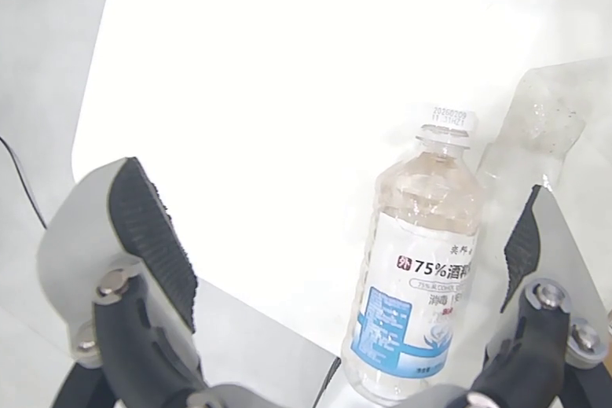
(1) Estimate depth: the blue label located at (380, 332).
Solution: 213mm from the camera.
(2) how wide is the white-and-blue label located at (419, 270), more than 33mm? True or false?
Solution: true
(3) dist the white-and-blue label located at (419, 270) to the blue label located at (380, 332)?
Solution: It comes to 45mm.
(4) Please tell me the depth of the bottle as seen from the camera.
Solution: About 200mm from the camera.
